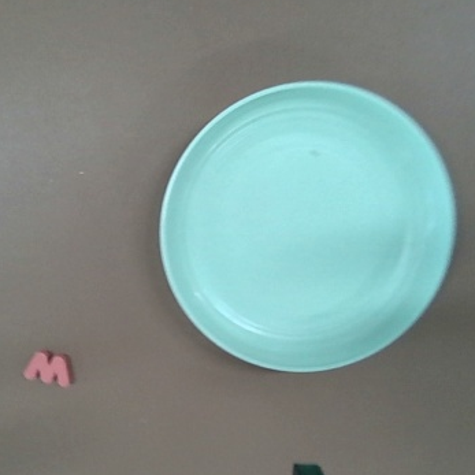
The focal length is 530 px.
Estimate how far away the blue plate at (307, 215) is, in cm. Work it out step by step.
Actual size: about 19.8 cm
Edge pixels: (160, 227), (453, 227)
Size in pixels = 453 - 160 = 293 px
Distance from the camera = focal length * actual size / size in pixels = 530 * 19.8 / 293 = 35.8 cm
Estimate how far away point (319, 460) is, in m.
0.419
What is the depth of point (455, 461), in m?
0.411
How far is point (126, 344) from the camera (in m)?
0.412
